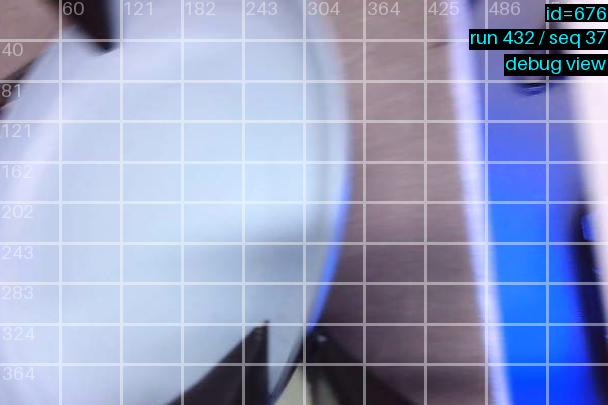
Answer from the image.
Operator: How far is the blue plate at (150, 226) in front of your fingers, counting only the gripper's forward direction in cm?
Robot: 7.5 cm
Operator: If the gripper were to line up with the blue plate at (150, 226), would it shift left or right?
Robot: left
